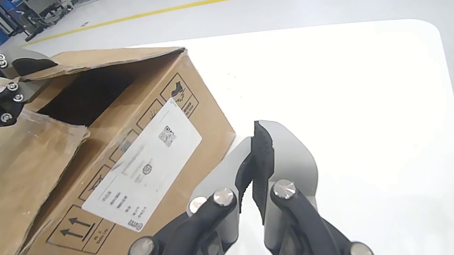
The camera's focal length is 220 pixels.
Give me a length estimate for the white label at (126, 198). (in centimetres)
12.4
